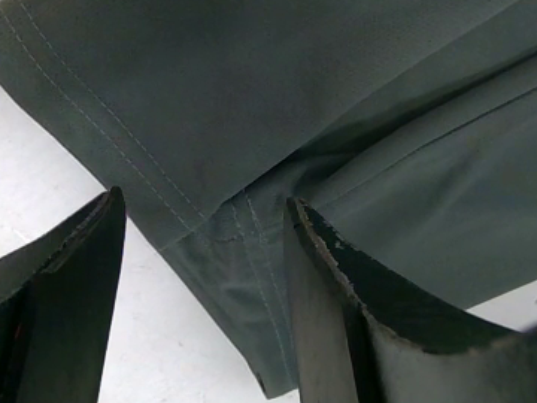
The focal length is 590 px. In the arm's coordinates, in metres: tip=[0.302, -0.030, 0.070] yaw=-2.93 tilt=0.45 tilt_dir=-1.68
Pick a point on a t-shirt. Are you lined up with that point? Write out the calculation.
T-shirt: pixel (424, 48)
Going straight down, the gripper lands at: (187, 126)
Gap right in the image ≈ 0.082 m
Gap up in the image ≈ 0.022 m
Image right, in the arm's axes = (cos(yaw), sin(yaw)) = (cos(-2.93), sin(-2.93)) = (-0.978, -0.210)
Image up, in the arm's axes = (-sin(yaw), cos(yaw)) = (0.210, -0.978)
Move = gap right × image right + gap up × image up = 0.082 × (-0.978, -0.210) + 0.022 × (0.210, -0.978) = (-0.076, -0.039) m
New position = tip + move = (0.302, -0.030) + (-0.076, -0.039) = (0.226, -0.069) m
Distance to move = √((-0.076)² + (-0.039)²) = 0.085 m
Lined up (within 0.02 m)? 0.085 ≥ 0.02, so no
